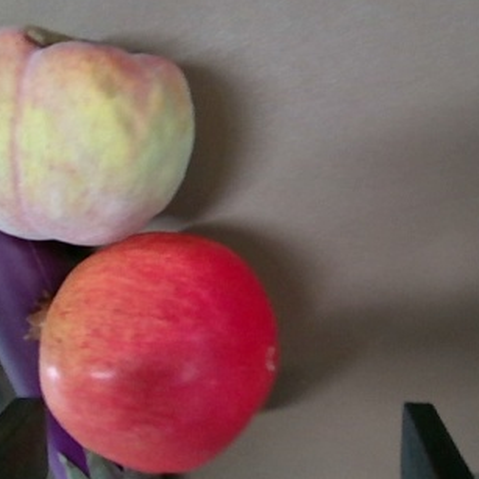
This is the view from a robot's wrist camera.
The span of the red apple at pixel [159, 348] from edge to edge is 7.4 centimeters.
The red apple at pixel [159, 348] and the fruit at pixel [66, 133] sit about 6.7 centimeters from each other.
